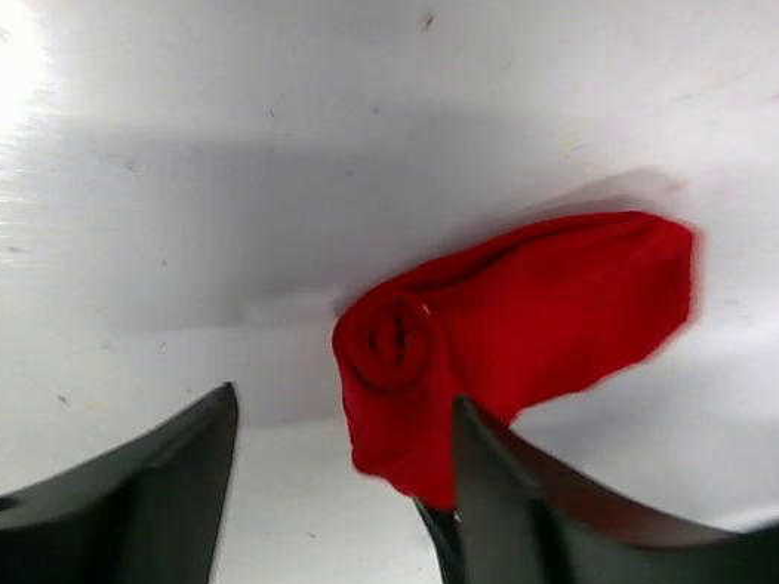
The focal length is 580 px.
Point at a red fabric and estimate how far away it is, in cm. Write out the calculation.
Pixel: (514, 322)
Edge pixels: (352, 444), (649, 214)
Size in the image = sqrt((649 - 352)^2 + (444 - 214)^2) = 376 px
True size ≈ 11.6 cm
Distance from the camera = focal length * true size / size in the image = 580 * 11.6 / 376 = 17.9 cm
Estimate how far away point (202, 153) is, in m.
0.136
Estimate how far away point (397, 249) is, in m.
0.170
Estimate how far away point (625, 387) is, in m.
0.251
